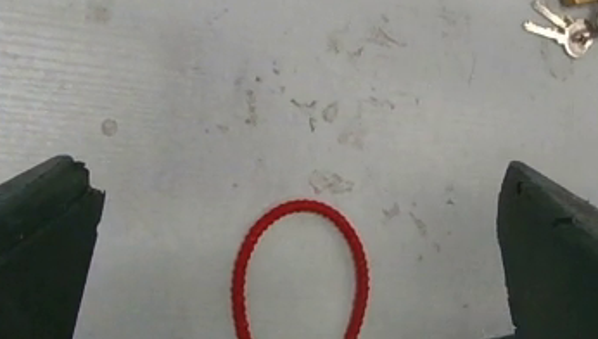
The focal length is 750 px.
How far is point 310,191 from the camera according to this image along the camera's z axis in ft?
1.11

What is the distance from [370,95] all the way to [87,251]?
0.739 ft

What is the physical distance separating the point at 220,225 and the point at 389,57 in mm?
115

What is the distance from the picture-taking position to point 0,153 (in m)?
0.29

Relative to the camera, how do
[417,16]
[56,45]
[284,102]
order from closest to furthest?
[56,45], [284,102], [417,16]

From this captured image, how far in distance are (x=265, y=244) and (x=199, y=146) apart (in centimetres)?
5.2

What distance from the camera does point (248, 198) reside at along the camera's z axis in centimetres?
32.7

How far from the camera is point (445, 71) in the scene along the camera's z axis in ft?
1.22

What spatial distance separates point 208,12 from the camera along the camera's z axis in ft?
1.06

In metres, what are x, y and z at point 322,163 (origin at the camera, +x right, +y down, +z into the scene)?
(0.011, -0.003, 0.342)

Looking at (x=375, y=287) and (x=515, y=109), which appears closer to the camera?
(x=375, y=287)

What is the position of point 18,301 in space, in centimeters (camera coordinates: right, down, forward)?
(-4.2, 1.9, 11.5)

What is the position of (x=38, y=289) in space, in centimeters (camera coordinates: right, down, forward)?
(-4.1, 1.9, 12.3)

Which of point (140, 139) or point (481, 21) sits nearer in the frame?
point (140, 139)

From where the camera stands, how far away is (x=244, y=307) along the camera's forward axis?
325 millimetres

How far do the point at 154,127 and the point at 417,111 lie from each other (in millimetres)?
129

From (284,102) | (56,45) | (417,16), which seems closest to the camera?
(56,45)

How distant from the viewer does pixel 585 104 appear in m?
0.41

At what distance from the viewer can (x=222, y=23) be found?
32.5cm

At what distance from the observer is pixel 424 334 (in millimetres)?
360

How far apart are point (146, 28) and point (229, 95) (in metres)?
0.04

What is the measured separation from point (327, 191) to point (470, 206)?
7.9 cm

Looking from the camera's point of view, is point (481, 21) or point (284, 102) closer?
point (284, 102)
